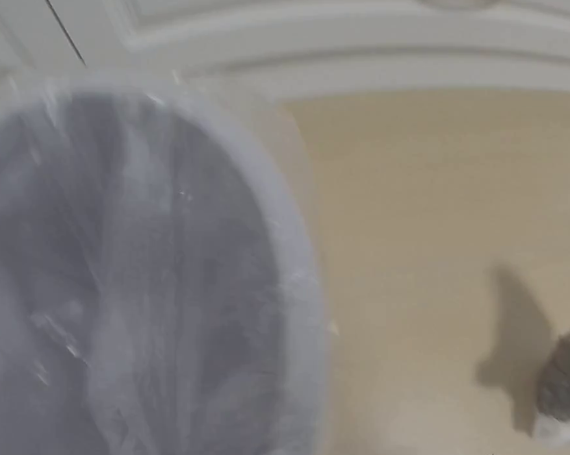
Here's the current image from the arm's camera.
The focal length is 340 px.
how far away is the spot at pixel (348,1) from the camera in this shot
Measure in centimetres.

32.0 centimetres

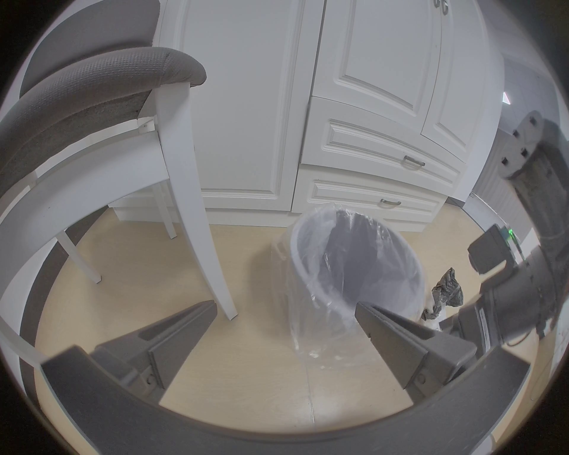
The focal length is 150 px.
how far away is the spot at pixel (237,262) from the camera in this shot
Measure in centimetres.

45.6 centimetres

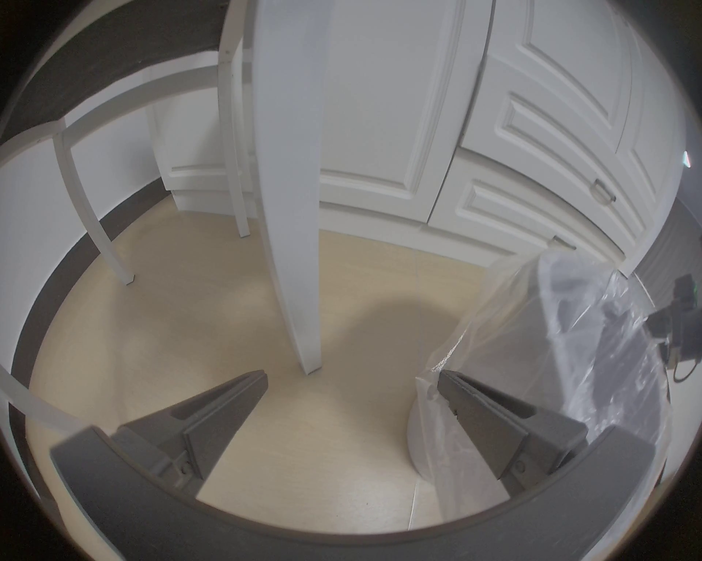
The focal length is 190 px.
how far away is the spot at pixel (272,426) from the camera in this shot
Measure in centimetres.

19.7 centimetres

